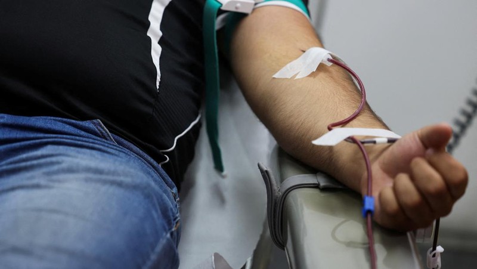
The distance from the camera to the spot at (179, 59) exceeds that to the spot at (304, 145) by 121 millimetres.
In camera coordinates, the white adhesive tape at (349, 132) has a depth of 614 millimetres.
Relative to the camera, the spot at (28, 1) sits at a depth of 676 millimetres.
